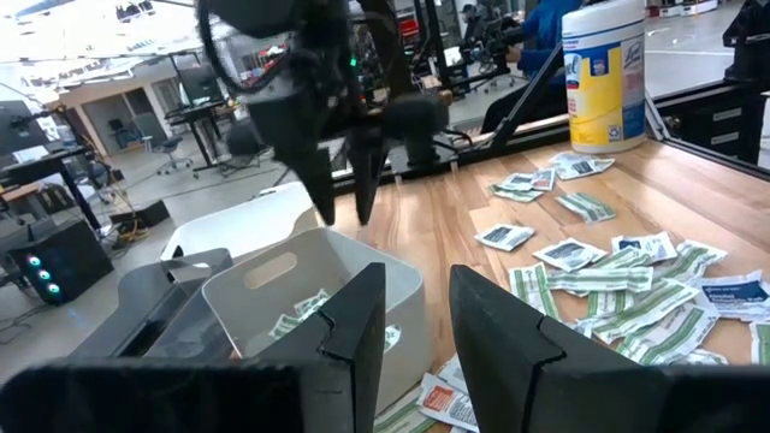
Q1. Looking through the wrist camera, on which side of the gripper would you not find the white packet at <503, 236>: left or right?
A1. left

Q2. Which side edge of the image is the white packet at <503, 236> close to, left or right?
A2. right

